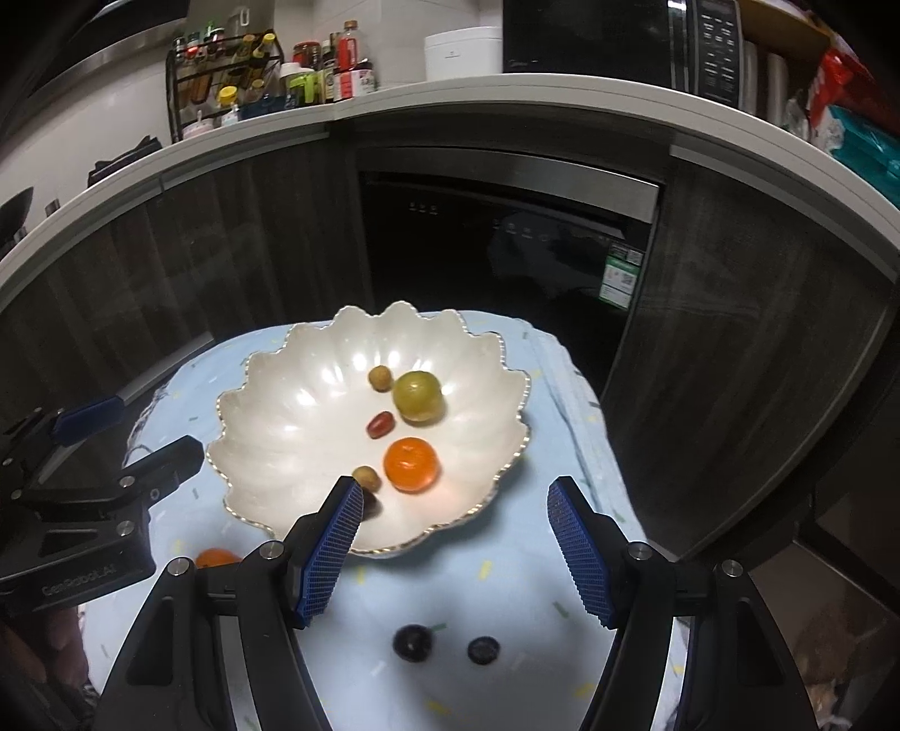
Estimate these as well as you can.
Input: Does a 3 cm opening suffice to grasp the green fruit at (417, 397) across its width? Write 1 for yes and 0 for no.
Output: 0
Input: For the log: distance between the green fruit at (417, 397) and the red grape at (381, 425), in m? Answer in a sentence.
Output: A string stretched from the green fruit at (417, 397) to the red grape at (381, 425) would measure 0.046 m.
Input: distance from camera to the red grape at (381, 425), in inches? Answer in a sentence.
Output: The distance from the camera to the red grape at (381, 425) is 12.5 in.
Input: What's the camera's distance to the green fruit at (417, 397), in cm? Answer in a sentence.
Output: From the viewpoint of this photo, the green fruit at (417, 397) is 30.9 cm away.
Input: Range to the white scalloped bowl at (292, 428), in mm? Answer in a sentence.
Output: From the viewpoint of this photo, the white scalloped bowl at (292, 428) is 328 mm away.
